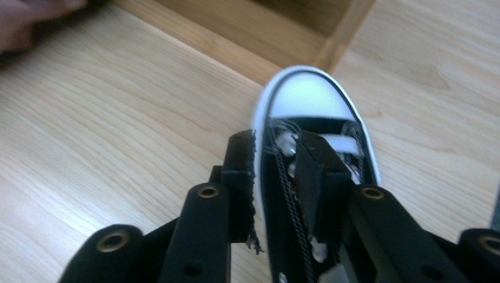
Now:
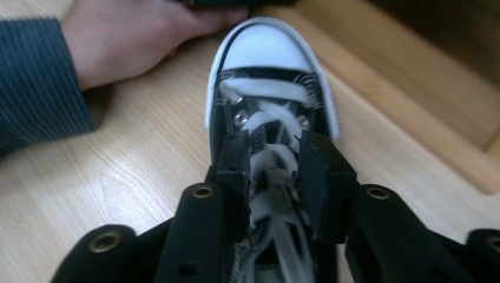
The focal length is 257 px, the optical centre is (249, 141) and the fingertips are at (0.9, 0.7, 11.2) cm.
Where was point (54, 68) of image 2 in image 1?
out of view
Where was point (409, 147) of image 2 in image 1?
[249, 86]
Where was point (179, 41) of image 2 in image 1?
[16, 26]
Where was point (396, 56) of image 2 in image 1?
[230, 16]
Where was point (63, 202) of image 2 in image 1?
out of view
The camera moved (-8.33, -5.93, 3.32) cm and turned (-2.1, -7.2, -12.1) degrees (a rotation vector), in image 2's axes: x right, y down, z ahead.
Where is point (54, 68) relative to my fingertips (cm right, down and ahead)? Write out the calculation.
Same point in image 1: out of view, so can't triangulate
Depth ≈ 15.5 cm
Right of the camera = (x - centre x) × depth / focal length = (54 - 249) × 15.5 / 257 = -11.8 cm
Down from the camera = (y - centre y) × depth / focal length = (68 - 141) × 15.5 / 257 = -4.4 cm
From the fingertips = (right, down, depth) - fingertips = (-11.8, -4.4, 15.5) - (0.9, 0.7, 11.2) = (-12.7, -5.1, 4.3) cm
Between the fingers? no
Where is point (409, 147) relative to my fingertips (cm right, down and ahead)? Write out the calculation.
Same point in image 1: (249, 86)
Lens distortion: small
With the camera's turn undone = (249, 86) rotated by (2.1, 7.2, 12.1) degrees = (294, 80)
Parallax in x = 294 - 409 = -115 px
Pixels from centre = 294 - 249 = 45 px
Depth = (focal length × move right - pixels from centre × move ahead) / parallax = (257 × (-8.33) - 45 × 3.32) / (-115) = (-2140.81 - 149.4) / (-115) = -2290.21 / (-115) = 19.9 cm
Right of the camera = (x - centre x) × depth / focal length = (409 - 249) × 19.9 / 257 = 12.4 cm
Down from the camera = (y - centre y) × depth / focal length = (147 - 141) × 19.9 / 257 = 0.5 cm
From the fingertips = (right, down, depth) - fingertips = (12.4, 0.5, 19.9) - (0.9, 0.7, 11.2) = (11.5, -0.2, 8.7) cm
Between the fingers? no
